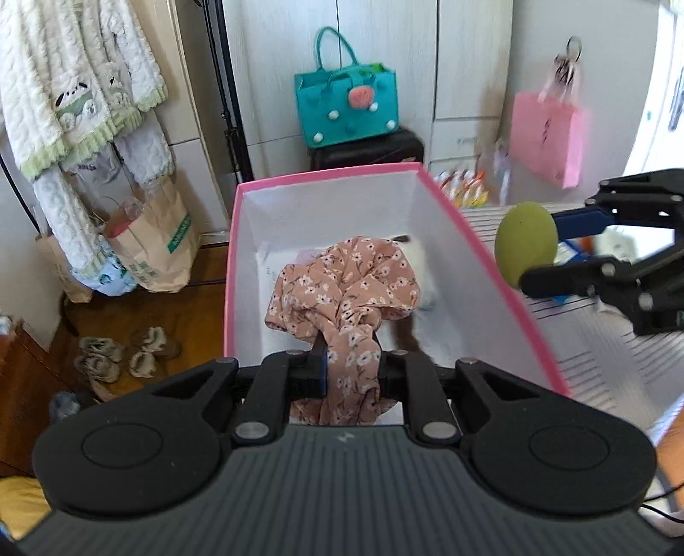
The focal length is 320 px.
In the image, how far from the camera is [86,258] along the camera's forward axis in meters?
0.66

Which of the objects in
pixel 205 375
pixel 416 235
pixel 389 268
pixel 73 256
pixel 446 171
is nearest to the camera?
pixel 205 375

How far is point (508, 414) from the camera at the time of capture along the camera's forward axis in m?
0.06

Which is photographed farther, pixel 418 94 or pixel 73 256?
pixel 418 94

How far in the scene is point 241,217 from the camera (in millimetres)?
314

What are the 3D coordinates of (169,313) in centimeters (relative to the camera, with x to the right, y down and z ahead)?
(-71.6, 20.0, 115.7)

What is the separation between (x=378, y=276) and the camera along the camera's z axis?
0.566ft

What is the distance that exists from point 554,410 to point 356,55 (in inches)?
43.16

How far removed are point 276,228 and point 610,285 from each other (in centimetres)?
33.5

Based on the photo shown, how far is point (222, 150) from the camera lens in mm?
1223

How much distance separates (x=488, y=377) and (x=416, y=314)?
0.24m

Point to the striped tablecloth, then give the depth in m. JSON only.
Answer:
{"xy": [599, 355], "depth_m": 0.273}

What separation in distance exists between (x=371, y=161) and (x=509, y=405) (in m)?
0.93

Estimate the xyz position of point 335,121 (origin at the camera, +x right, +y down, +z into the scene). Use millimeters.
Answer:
(-26, -414, 861)

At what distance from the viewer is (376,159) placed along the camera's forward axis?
93.0 cm

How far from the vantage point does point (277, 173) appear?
3.684 ft

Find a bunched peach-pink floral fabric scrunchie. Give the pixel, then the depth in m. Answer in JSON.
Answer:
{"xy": [342, 295], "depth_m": 0.156}

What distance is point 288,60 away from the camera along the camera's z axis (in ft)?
2.78

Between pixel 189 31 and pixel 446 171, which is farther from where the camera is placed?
pixel 446 171
